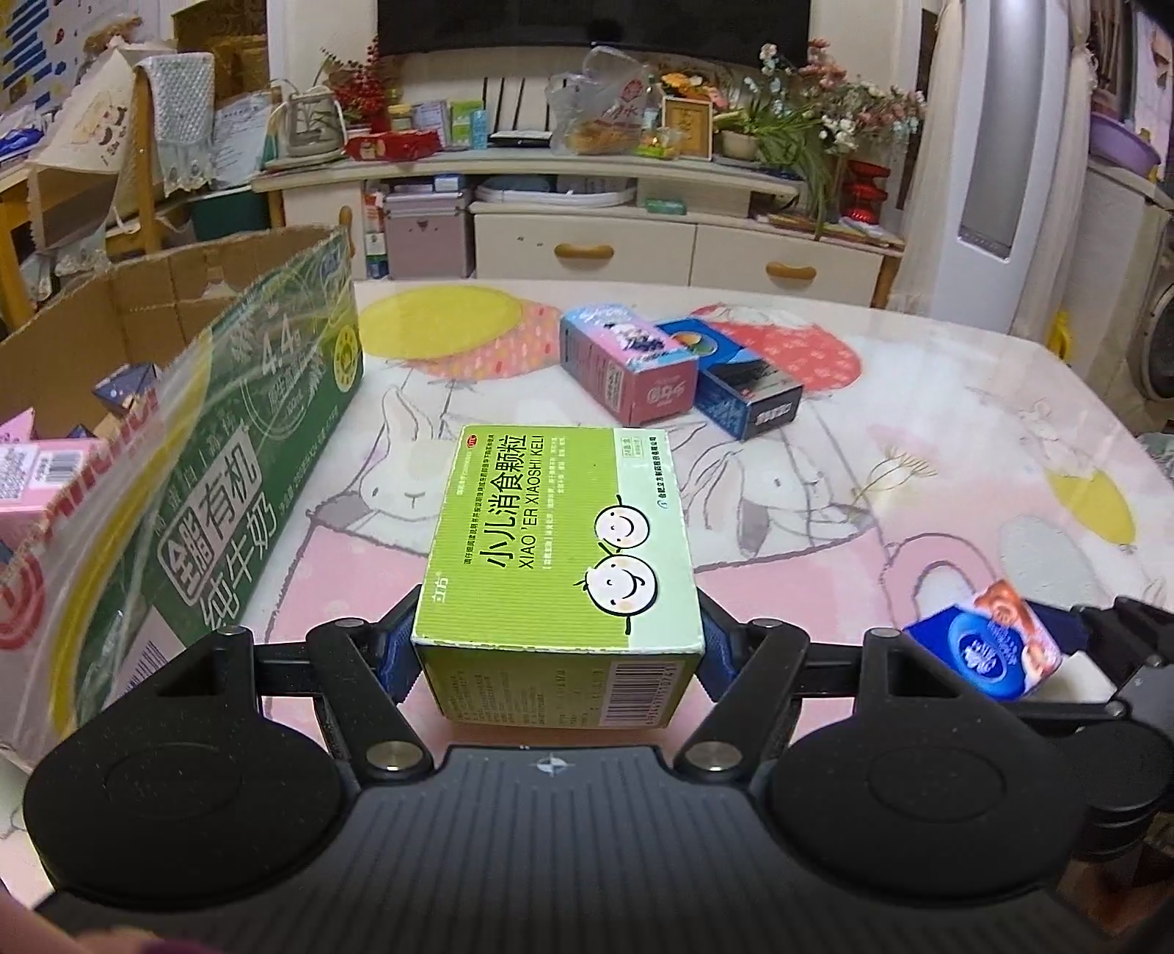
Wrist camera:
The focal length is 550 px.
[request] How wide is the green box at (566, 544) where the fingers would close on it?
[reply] roughly 6.0 cm
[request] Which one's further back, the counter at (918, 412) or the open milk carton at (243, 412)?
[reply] the counter
